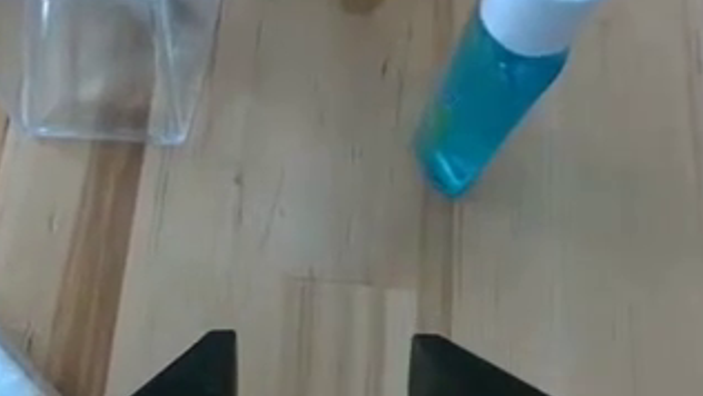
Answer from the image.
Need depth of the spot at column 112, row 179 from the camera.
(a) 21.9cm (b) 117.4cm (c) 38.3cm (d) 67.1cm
(a) 21.9cm
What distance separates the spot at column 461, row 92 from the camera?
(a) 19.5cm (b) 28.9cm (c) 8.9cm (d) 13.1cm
(a) 19.5cm
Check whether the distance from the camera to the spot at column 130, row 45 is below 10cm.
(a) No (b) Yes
(a) No
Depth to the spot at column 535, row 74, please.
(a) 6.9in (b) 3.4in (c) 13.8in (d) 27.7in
(a) 6.9in
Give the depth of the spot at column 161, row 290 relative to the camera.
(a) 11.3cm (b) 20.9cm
(b) 20.9cm
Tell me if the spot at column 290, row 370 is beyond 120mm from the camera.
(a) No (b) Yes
(b) Yes
